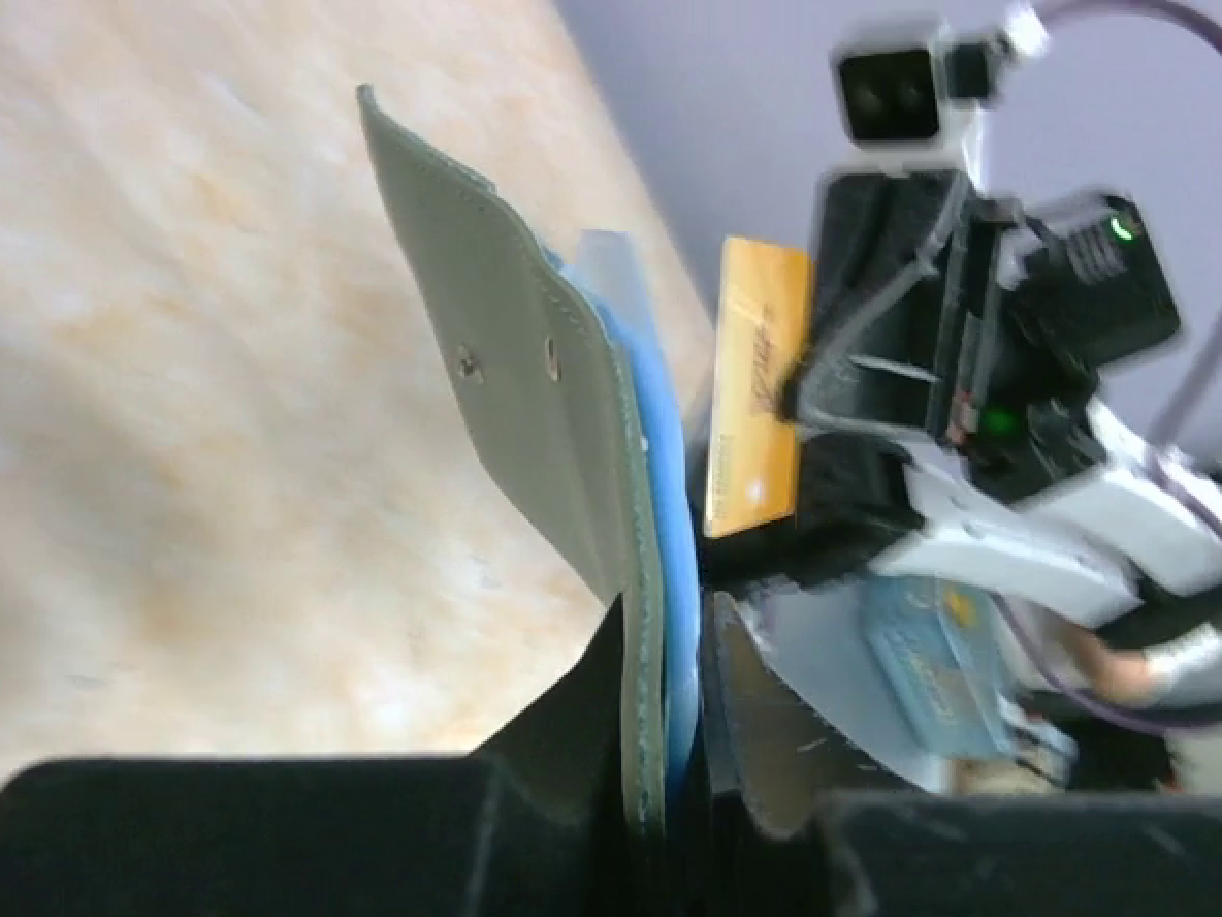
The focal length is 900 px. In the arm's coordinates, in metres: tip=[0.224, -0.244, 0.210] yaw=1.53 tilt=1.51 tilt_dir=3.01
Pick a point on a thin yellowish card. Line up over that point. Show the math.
Thin yellowish card: pixel (768, 269)
Where the gripper would land: (73, 788)
Offset right in the picture ~ 0.054 m
Offset up in the picture ~ 0.138 m
Picture right, in the arm's axes = (cos(yaw), sin(yaw)) = (cos(1.53), sin(1.53)) = (0.041, 0.999)
Picture up, in the arm's axes = (-sin(yaw), cos(yaw)) = (-0.999, 0.041)
Move = offset right * picture right + offset up * picture up = 0.054 * (0.041, 0.999) + 0.138 * (-0.999, 0.041) = (-0.136, 0.060) m
Target = tip + move = (0.224, -0.244) + (-0.136, 0.060) = (0.088, -0.184) m
Length of the move = sqrt((-0.136)**2 + 0.060**2) = 0.149 m
Lined up before the move (within 0.02 m)? 0.149 >= 0.02, so no
